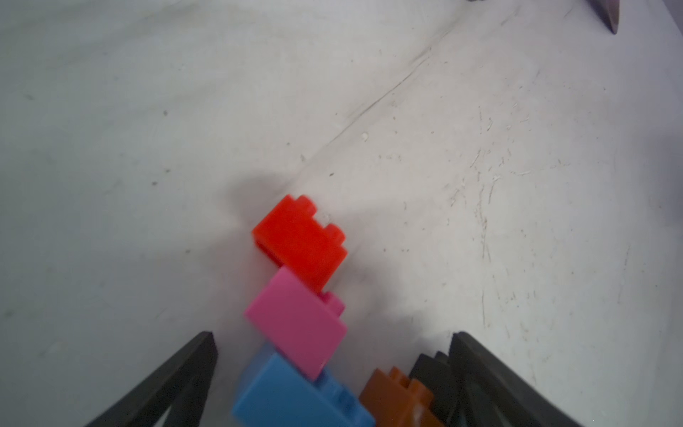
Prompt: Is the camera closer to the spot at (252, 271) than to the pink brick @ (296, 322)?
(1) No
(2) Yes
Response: 1

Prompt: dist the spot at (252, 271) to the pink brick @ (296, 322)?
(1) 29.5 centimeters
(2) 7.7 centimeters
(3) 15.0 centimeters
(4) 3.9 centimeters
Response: 4

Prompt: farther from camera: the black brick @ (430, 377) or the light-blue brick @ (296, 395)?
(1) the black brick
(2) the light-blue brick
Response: 1

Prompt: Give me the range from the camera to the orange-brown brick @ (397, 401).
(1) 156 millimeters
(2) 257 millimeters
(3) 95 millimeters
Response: 3

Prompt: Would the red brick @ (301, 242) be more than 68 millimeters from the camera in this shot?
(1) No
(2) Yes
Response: 2

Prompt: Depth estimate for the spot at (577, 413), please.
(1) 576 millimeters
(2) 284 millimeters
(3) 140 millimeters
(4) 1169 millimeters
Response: 3

